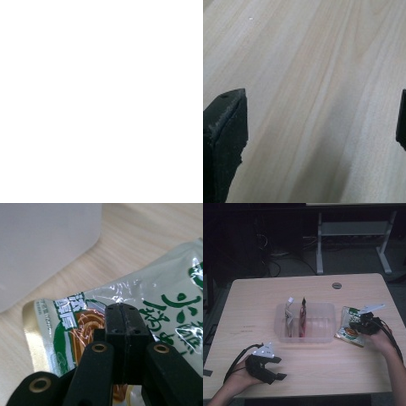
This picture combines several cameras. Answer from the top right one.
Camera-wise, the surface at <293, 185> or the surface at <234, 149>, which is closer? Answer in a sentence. The surface at <234, 149> is the nearer one.
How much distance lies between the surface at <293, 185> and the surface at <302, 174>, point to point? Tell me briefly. roughly 7 millimetres
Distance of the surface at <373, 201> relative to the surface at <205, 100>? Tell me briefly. Roughly 100 millimetres in a straight line.
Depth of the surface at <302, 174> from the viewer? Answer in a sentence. I'd estimate 124 millimetres.
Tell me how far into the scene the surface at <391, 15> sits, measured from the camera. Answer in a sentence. It's roughly 174 millimetres from the lens.
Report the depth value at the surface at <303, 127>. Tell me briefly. Maybe 133 millimetres.
